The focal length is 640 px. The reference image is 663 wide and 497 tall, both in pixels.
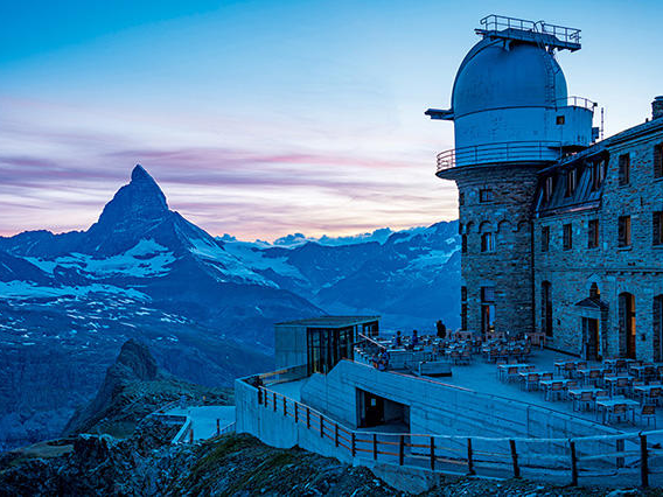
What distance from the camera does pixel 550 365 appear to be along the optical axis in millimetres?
28874

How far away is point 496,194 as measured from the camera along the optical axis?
1467 inches

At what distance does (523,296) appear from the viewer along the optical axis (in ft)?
122

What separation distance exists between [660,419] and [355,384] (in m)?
12.5

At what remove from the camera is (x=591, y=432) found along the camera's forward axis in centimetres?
1636

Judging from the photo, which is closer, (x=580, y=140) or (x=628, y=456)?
(x=628, y=456)

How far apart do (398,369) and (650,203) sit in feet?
39.7

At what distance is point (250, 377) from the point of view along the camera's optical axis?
38.3 metres

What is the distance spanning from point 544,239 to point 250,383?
18.6m

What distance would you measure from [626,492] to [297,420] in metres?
17.4

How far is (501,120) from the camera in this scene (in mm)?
38030

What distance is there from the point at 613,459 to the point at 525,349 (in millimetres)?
15292

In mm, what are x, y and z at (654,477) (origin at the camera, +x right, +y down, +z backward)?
(6154, 4378, -12394)

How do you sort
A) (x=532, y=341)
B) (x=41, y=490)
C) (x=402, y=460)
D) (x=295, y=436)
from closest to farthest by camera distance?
(x=402, y=460) → (x=295, y=436) → (x=532, y=341) → (x=41, y=490)

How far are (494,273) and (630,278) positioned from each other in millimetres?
10593

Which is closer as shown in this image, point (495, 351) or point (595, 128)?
point (495, 351)

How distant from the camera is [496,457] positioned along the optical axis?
18883 mm

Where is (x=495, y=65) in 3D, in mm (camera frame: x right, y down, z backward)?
(9775, -10899, -38428)

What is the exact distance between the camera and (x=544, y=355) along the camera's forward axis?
3271 cm

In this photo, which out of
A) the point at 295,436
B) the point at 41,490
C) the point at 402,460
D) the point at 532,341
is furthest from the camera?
the point at 41,490

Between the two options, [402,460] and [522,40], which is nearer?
[402,460]

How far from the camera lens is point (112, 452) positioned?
4121 cm

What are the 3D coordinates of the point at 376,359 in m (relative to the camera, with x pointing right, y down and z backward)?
(1.88, 4.68, -26.86)
